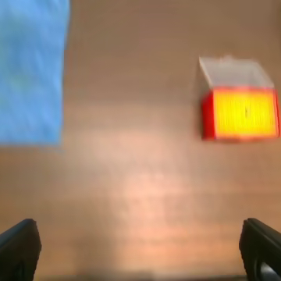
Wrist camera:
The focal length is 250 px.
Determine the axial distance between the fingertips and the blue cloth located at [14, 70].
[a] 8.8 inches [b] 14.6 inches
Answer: b
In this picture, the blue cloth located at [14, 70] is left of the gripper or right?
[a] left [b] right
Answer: a
